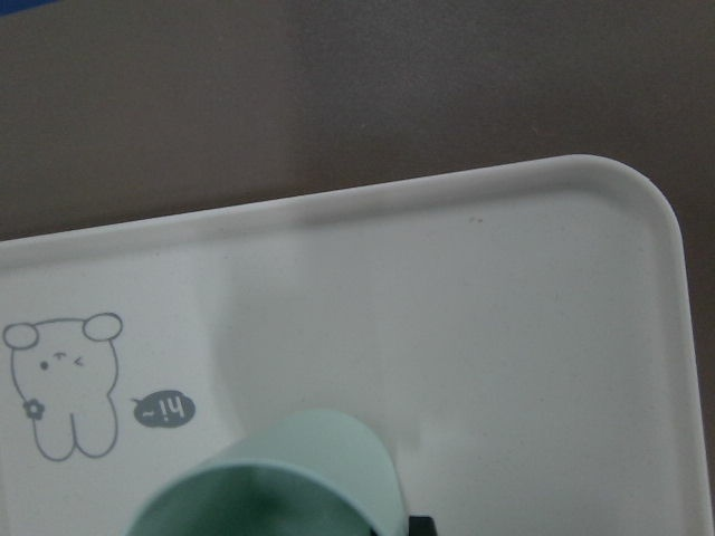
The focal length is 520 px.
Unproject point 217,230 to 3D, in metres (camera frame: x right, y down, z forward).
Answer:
(-0.058, -0.015, 0.213)

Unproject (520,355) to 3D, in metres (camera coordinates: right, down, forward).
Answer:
(0.062, 0.034, 0.198)

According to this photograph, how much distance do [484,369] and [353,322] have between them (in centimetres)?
5.4

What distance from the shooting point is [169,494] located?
0.615ft

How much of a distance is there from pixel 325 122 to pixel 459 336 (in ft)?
0.333

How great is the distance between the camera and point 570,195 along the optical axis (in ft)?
0.631

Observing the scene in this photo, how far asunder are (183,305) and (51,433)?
0.087 m

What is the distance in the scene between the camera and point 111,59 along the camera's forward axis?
0.224 metres

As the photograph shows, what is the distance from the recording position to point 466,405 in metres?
0.202

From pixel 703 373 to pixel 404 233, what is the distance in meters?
0.123

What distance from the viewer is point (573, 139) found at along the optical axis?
0.195 m

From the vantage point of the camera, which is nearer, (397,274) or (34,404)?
(397,274)

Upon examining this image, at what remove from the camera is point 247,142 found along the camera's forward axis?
8.49 inches

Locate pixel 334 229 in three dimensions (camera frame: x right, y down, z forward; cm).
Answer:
(-0.9, -1.5, 20.7)

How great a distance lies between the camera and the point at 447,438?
203 mm

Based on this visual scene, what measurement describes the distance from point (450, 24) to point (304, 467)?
179 mm

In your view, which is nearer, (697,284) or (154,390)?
(697,284)

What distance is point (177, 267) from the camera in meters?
0.218

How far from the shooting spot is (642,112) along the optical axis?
0.191 meters

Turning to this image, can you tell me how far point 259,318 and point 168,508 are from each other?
76mm

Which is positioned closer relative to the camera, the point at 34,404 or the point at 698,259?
the point at 698,259
